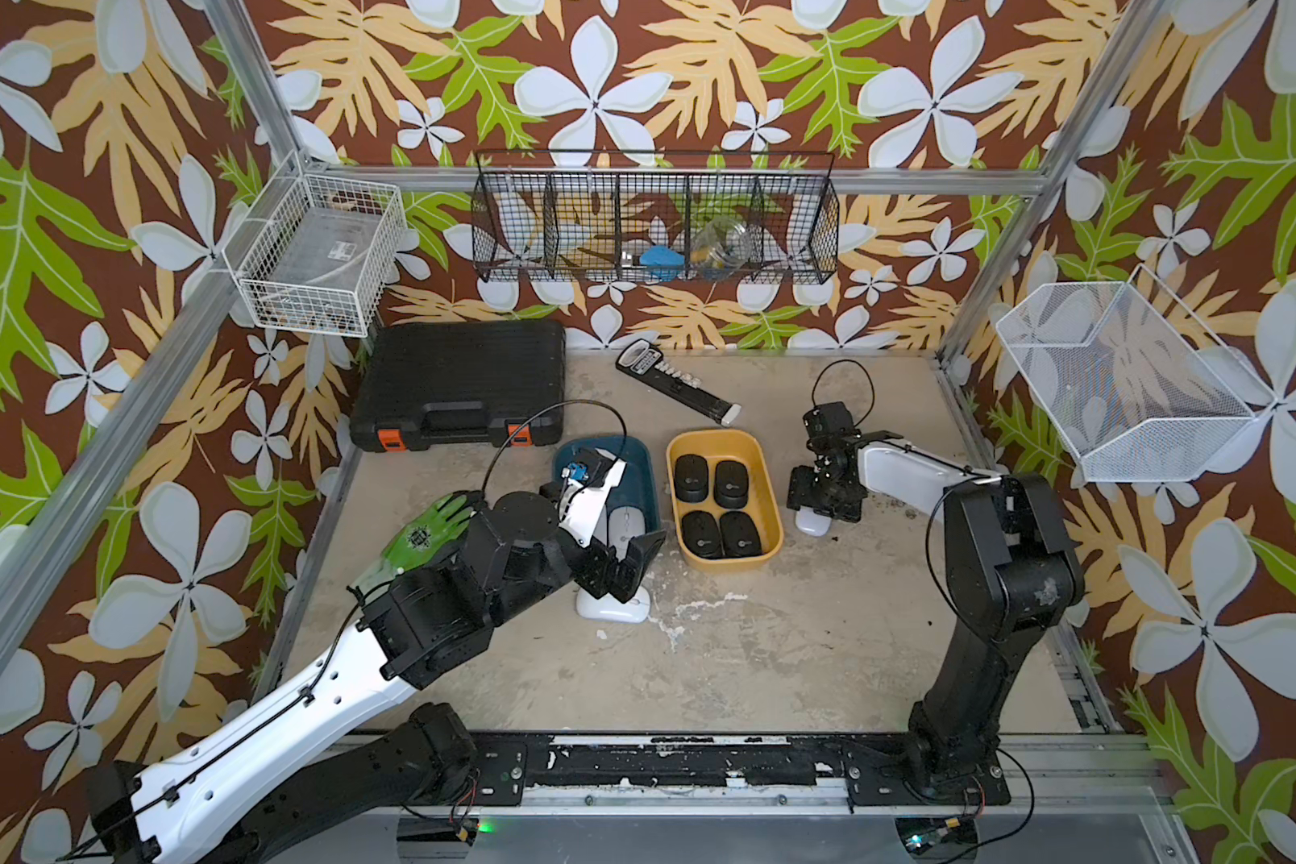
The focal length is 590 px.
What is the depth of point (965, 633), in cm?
56.7
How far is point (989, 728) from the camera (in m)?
0.632
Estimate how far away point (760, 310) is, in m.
1.186
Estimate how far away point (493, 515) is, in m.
0.483
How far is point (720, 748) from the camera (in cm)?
78.0
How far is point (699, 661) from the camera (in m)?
0.849
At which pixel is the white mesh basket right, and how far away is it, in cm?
(1122, 370), 82.2 cm
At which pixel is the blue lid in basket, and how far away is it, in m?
(662, 263), 0.956 m
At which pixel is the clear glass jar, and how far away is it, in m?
(719, 239), 1.004 m
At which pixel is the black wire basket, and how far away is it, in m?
(550, 216), 0.978 m
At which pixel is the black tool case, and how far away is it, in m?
(423, 381), 1.080 m
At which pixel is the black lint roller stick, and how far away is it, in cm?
(639, 357), 120.9 cm
